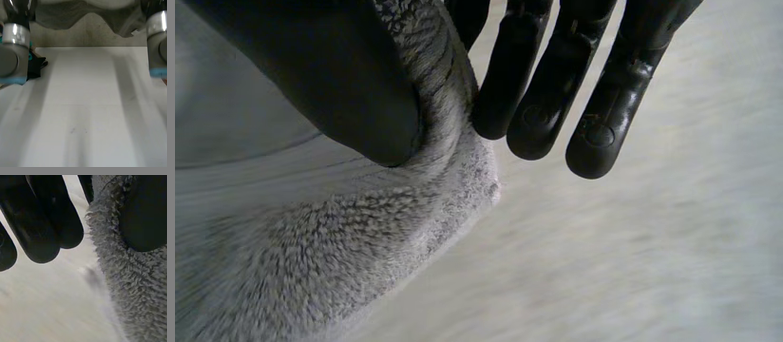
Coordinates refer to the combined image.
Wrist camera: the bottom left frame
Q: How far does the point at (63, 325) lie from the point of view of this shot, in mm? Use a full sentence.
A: The point at (63, 325) has a depth from the camera of 573 mm.
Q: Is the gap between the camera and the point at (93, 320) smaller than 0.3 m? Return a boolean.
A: False
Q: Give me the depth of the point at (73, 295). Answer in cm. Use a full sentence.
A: The camera is separated from the point at (73, 295) by 59.0 cm.
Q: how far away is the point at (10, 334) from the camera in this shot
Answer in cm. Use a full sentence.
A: The point at (10, 334) sits 59.7 cm from the camera.
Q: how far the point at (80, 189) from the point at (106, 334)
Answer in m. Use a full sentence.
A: distance from the point at (80, 189) to the point at (106, 334) is roughly 0.343 m
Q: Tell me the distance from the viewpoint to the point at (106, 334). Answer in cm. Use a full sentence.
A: The estimated depth of the point at (106, 334) from the camera is 54.4 cm.
